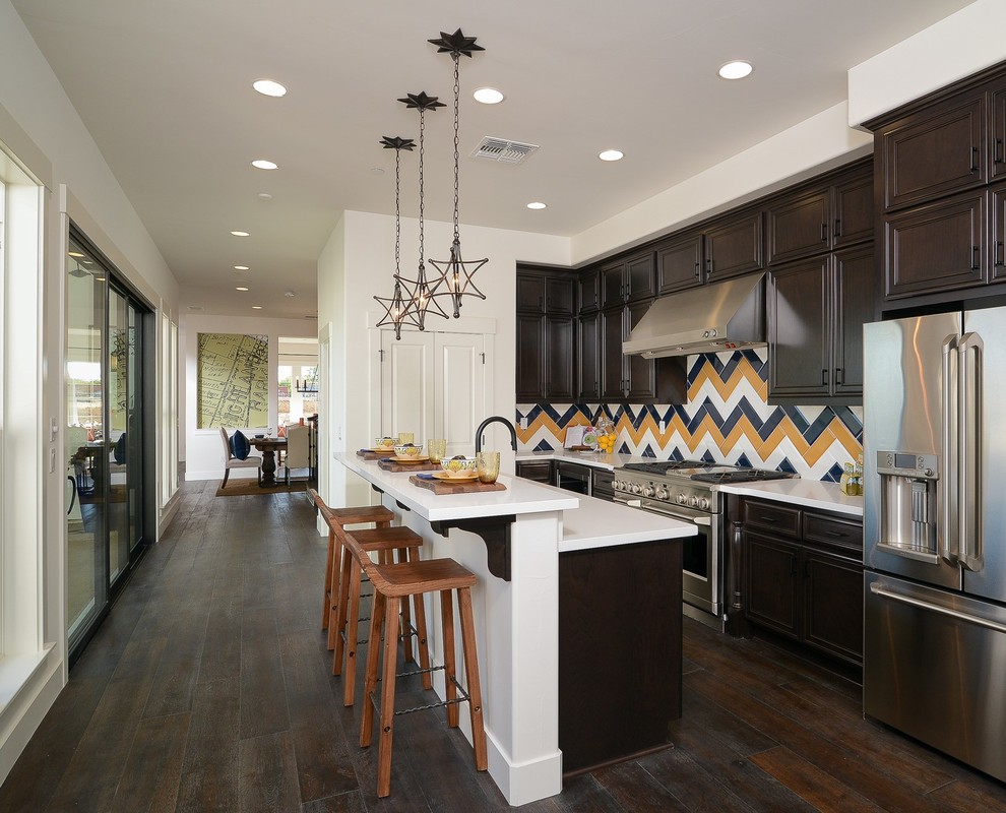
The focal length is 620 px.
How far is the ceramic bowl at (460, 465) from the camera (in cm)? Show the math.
Endpoints: (441, 466), (475, 466)
True size ≈ 13.4 cm
Apparent size = 475 - 441 = 34 px
Distance from the camera = focal length * true size / apparent size = 620 * 13.4 / 34 = 244.4 cm
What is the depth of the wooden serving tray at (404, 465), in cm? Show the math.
Endpoints: (377, 465), (439, 466)
True size ≈ 29.5 cm
Apparent size = sqrt((439 - 377)^2 + (466 - 465)^2) = 62 px
Distance from the camera = focal length * true size / apparent size = 620 * 29.5 / 62 = 295.0 cm
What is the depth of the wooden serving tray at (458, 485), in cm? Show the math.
Endpoints: (410, 481), (505, 490)
True size ≈ 34.5 cm
Apparent size = sqrt((505 - 410)^2 + (490 - 481)^2) = 95 px
Distance from the camera = focal length * true size / apparent size = 620 * 34.5 / 95 = 225.2 cm
